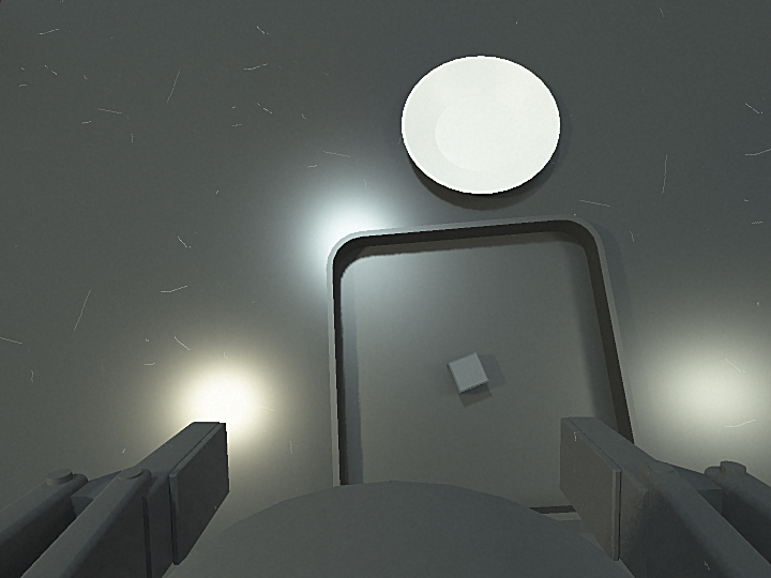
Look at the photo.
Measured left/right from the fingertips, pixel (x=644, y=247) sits 243 millimeters to the right.
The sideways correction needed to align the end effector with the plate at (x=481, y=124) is 94 millimeters to the right.
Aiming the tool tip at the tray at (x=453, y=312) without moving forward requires 59 millimeters to the right and 1 millimeter up.
